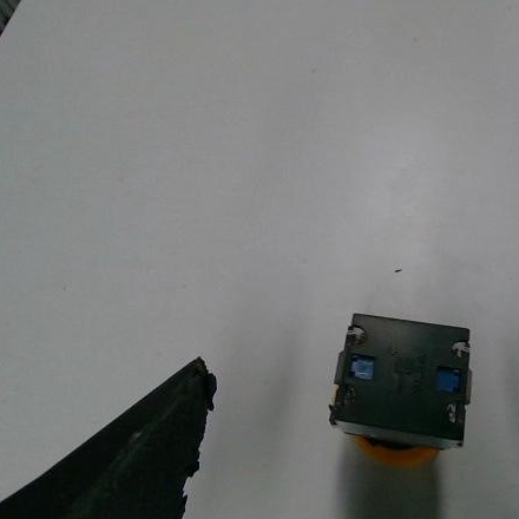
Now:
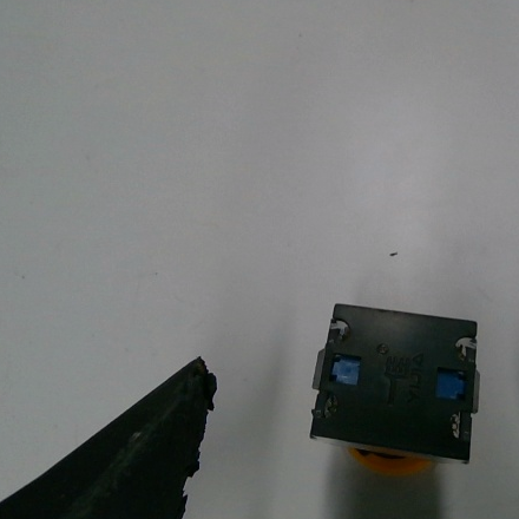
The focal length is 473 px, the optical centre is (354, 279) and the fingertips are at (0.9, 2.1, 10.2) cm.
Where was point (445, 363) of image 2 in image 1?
[443, 363]
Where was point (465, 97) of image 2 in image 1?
[462, 125]
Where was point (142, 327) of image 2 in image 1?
[172, 334]
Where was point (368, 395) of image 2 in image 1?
[381, 388]
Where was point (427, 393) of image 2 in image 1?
[429, 386]
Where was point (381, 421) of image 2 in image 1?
[391, 409]
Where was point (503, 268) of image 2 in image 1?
[494, 283]
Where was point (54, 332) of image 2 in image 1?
[92, 338]
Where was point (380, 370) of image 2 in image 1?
[391, 367]
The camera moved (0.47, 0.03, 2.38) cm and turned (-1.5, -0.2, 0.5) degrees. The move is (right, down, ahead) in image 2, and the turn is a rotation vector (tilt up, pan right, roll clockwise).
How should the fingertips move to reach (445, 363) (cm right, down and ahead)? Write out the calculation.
Same point in image 1: (443, 363)
Lens distortion: small, but there's too little parallax to triangulate reliably
Estimated depth ≈ 10.4 cm
Right of the camera = (x - centre x) * depth / focal length = (445 - 354) * 10.4 / 473 = 2.0 cm
Down from the camera = (y - centre y) * depth / focal length = (363 - 279) * 10.4 / 473 = 1.8 cm
Offset = (right, down, depth) - fingertips = (2.0, 1.8, 10.4) - (0.9, 2.1, 10.2) = (1.1, -0.3, 0.2) cm
Is that point where the fingertips would close? yes
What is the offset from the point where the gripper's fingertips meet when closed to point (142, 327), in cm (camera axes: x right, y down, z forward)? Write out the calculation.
Same point in image 1: (172, 334)
Lens distortion: small
Corrected for the turn = (172, 334) rotated by (1.5, 0.2, -0.5) degrees = (175, 323)
Parallax in x = 175 - 142 = 33 px
Pixels from centre = 175 - 354 = -179 px
Depth = (focal length * move right - pixels from centre * move ahead) / parallax = (473 * 0.47 - (-179) * 2.38) / 33 = (222.31 - (-426.02)) / 33 = 648.33 / 33 = 19.6 cm
Right of the camera = (x - centre x) * depth / focal length = (142 - 354) * 19.6 / 473 = -8.8 cm
Down from the camera = (y - centre y) * depth / focal length = (327 - 279) * 19.6 / 473 = 2.0 cm
Offset = (right, down, depth) - fingertips = (-8.8, 2.0, 19.6) - (0.9, 2.1, 10.2) = (-9.7, -0.1, 9.4) cm
Is that point where the fingertips would close? no
